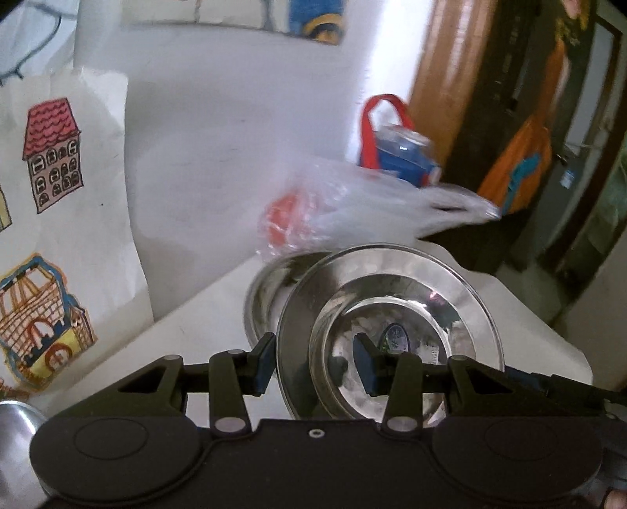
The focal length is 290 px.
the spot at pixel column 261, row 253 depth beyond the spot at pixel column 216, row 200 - 6.8 centimetres
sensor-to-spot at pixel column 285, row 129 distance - 27.6 centimetres
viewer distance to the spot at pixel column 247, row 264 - 32.0 centimetres
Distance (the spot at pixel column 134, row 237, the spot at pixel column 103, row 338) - 8.9 centimetres
